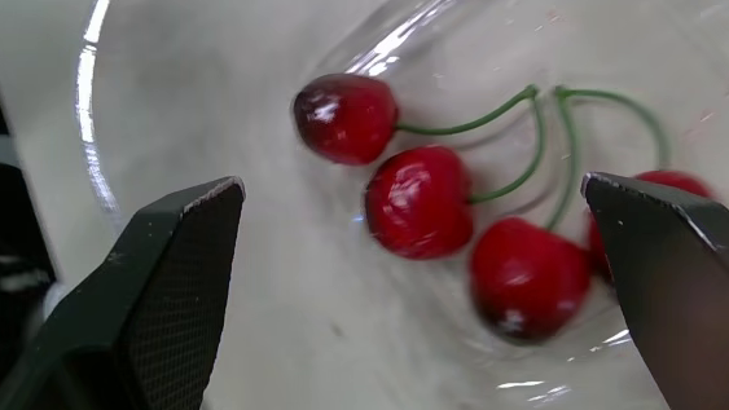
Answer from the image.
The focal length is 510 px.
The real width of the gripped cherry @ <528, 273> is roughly 28 mm.
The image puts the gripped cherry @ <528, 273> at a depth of 124 mm.
